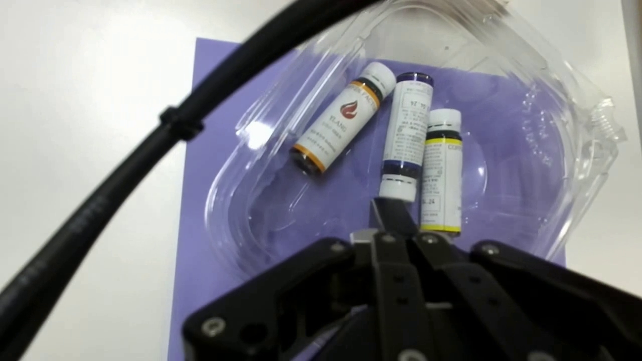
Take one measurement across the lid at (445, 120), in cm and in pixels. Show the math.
Actual size: about 2.0 cm
Endpoints: (429, 120), (461, 120)
Size in the image = 461 - 429 = 32 px
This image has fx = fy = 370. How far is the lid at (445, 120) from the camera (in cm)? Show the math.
Distance from the camera = focal length * actual size / size in the image = 370 * 2.0 / 32 = 23.1 cm
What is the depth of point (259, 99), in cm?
22.6
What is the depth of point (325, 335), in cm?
11.5
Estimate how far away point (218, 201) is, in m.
0.216
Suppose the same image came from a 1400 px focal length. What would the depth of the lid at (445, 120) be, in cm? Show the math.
Distance from the camera = focal length * actual size / size in the image = 1400 * 2.0 / 32 = 87.5 cm
